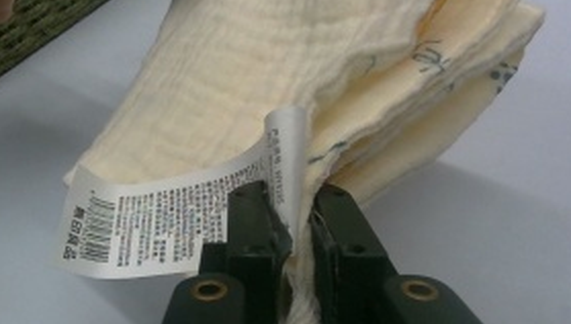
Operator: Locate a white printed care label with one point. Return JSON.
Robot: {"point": [152, 218]}
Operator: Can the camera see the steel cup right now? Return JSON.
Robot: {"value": false}
